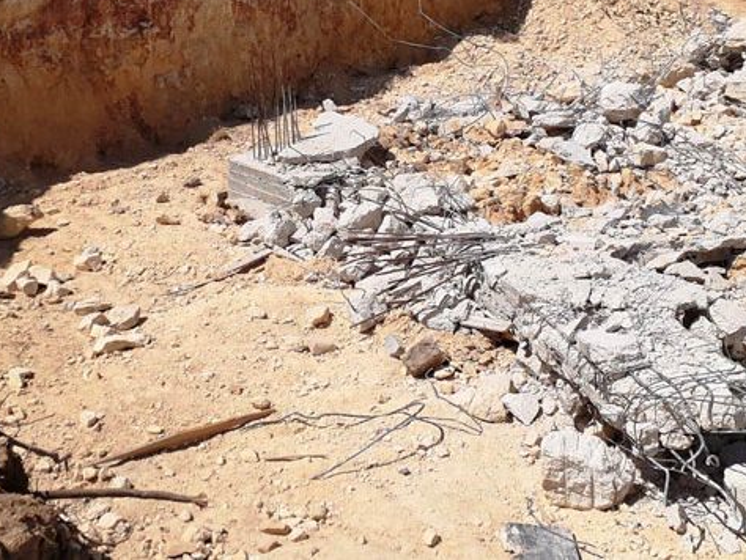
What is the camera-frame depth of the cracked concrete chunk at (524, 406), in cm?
639.8
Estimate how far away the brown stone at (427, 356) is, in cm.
685.9
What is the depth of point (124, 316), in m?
7.422
